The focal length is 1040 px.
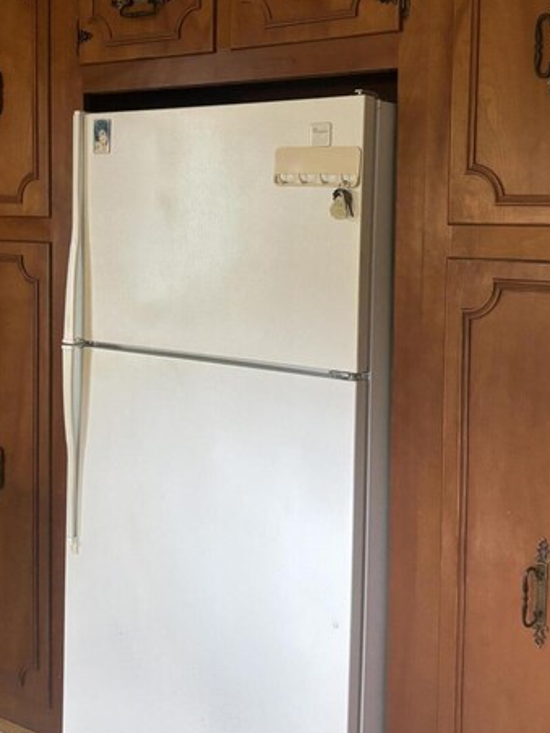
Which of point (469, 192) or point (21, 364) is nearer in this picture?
point (469, 192)

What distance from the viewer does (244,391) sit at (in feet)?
7.17

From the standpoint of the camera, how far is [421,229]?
2.03 m

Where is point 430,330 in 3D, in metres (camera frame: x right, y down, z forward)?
(0.31, -0.07, 2.05)

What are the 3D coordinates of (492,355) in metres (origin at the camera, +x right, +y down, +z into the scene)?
(0.41, -0.02, 1.98)

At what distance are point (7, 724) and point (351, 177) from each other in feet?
6.19

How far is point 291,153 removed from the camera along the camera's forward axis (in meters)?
2.05

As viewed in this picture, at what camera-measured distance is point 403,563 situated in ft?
7.05

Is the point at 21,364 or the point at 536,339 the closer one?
the point at 536,339

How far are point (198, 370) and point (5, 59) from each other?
1.08 m

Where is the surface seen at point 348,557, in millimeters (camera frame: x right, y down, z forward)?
(143, 373, 2077)

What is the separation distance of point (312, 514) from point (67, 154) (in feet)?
3.72

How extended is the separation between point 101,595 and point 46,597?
1.20 ft

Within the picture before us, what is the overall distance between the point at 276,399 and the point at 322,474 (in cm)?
18

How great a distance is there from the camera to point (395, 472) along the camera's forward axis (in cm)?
214

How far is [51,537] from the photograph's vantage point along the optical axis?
2767mm

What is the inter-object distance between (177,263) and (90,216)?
30 centimetres

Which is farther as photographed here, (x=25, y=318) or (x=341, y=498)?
(x=25, y=318)

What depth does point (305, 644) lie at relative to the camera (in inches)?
84.6

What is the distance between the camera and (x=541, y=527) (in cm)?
196

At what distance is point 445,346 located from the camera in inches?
80.1
